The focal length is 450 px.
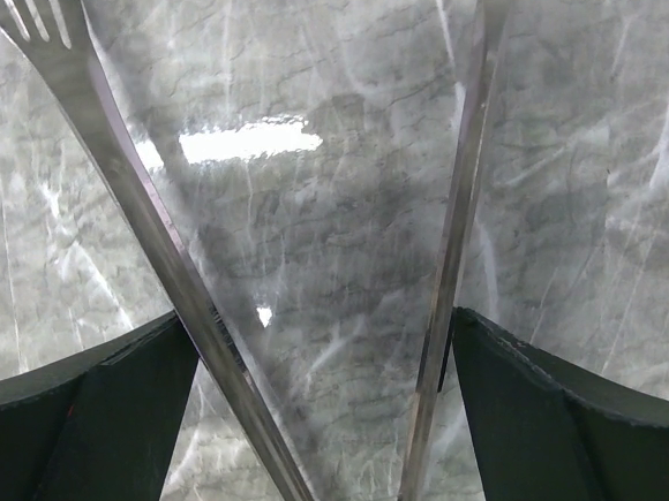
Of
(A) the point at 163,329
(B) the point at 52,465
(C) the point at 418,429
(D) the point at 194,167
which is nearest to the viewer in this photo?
(B) the point at 52,465

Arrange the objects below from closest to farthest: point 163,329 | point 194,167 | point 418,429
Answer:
point 163,329 → point 194,167 → point 418,429

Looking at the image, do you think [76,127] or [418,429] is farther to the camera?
[418,429]

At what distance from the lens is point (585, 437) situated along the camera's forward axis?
0.216 feet

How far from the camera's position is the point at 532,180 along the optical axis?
139mm

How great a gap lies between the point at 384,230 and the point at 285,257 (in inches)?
1.31

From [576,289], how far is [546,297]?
10mm

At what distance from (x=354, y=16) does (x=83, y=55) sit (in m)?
0.079

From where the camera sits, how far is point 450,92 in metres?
0.133

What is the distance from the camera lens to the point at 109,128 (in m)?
0.136

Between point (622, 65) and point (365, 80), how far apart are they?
75 millimetres

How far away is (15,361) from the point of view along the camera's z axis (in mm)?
162

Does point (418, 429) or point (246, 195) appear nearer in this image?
point (246, 195)

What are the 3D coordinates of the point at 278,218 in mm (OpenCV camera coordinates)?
(-18, -10, 144)

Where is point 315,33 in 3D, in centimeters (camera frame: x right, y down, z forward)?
(-0.5, -6.2, 13.0)

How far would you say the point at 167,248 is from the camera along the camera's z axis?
0.146 meters

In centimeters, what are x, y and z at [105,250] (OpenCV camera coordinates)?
(-7.5, 0.0, 14.9)

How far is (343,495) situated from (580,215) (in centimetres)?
13.5

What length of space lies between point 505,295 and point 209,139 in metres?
0.107

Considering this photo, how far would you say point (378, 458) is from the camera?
168 mm

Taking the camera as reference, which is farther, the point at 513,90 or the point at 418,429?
the point at 418,429

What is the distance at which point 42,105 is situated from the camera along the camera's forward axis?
137mm

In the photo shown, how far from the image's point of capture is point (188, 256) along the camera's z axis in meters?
0.148
